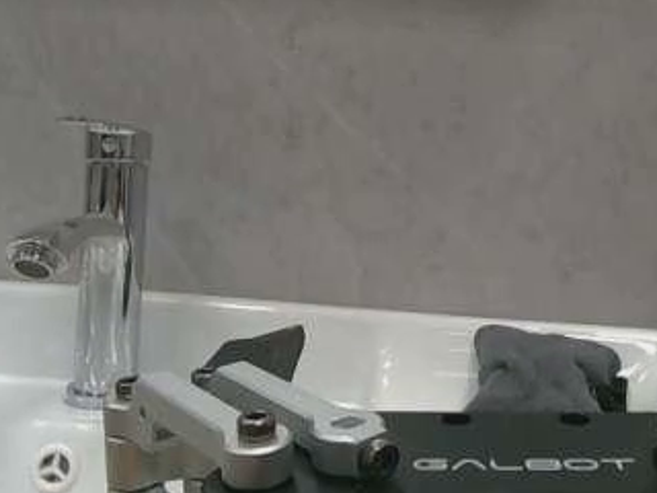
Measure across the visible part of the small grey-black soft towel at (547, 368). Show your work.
True size ~ 9.5 cm
Opposite edges: (479, 368), (619, 368)
Size in the image = 619 - 479 = 140 px
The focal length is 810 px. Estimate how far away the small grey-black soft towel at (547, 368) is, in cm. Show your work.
Depth = focal length * true size / size in the image = 810 * 9.5 / 140 = 55.0 cm
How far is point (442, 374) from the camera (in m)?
0.593
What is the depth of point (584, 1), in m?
0.642
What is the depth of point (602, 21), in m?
0.641
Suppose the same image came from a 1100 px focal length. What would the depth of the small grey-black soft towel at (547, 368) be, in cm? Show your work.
Depth = focal length * true size / size in the image = 1100 * 9.5 / 140 = 74.6 cm
